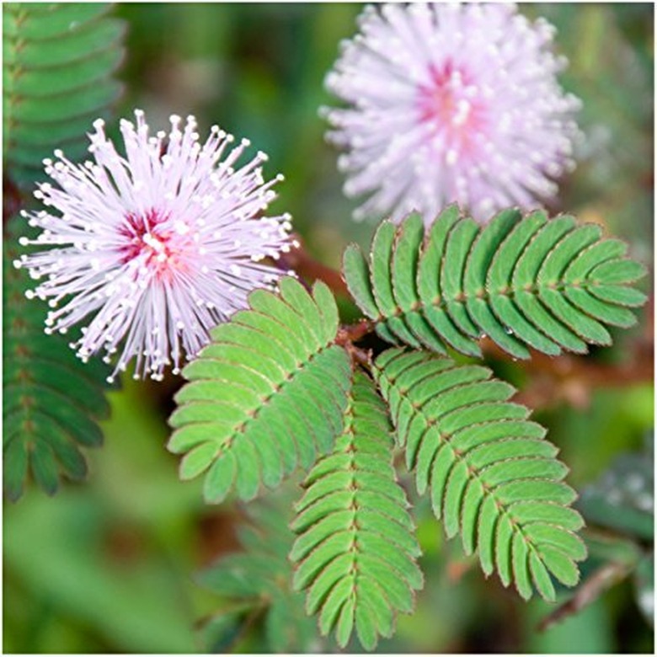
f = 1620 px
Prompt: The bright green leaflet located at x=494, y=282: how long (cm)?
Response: 2.6cm

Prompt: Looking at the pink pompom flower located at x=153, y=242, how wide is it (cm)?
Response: 2.4cm

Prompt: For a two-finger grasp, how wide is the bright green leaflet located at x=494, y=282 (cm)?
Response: 1.1cm

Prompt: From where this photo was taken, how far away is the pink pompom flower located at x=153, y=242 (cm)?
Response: 14.0cm

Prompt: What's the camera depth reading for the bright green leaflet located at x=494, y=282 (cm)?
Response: 14.2cm

